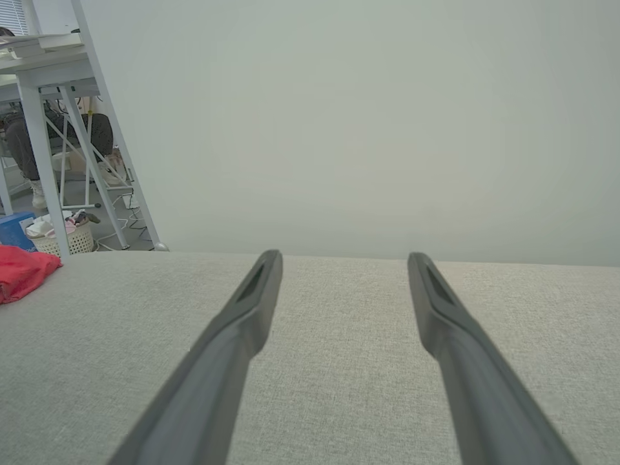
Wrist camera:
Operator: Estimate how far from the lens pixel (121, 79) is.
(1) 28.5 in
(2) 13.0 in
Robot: 1
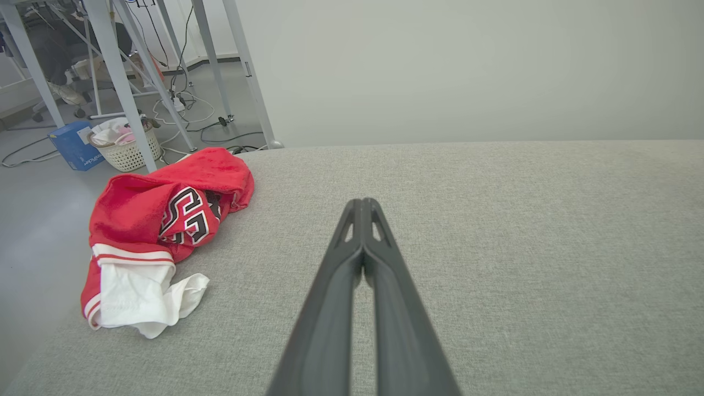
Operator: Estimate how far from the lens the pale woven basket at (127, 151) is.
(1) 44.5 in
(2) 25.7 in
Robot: 1
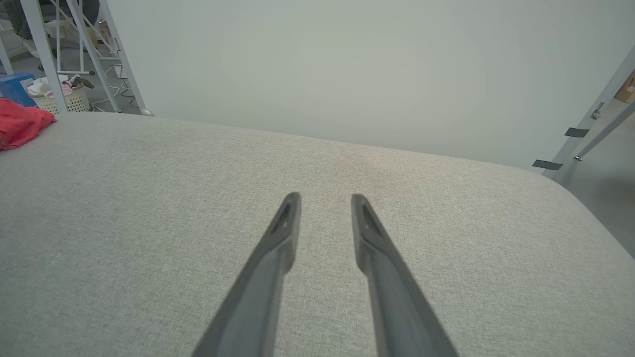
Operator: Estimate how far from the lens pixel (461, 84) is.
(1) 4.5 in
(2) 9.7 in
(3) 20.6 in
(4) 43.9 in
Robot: 3
